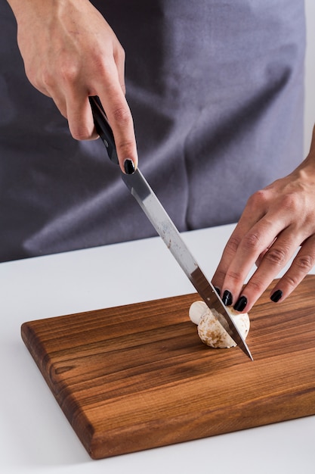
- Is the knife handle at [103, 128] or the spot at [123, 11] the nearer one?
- The knife handle at [103, 128]
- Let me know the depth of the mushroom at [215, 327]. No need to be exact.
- 99 cm
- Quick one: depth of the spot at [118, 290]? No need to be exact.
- 114 cm
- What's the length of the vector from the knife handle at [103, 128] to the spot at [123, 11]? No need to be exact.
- 25 cm
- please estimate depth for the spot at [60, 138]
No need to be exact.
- 122 cm
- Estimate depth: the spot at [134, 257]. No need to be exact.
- 123 cm
